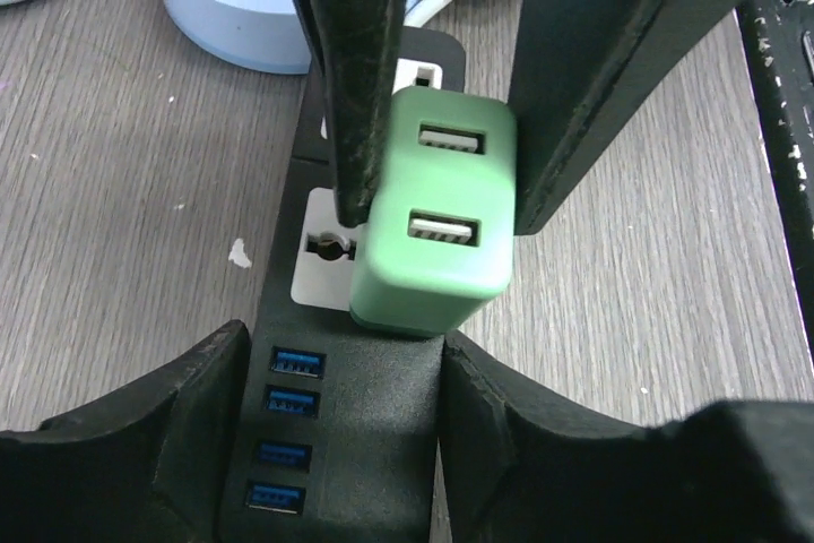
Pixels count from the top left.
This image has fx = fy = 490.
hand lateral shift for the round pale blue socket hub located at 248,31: left: 3.1 centimetres
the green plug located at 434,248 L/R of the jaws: right
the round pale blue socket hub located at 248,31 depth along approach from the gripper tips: 9.1 centimetres
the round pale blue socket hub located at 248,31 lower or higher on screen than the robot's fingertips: higher
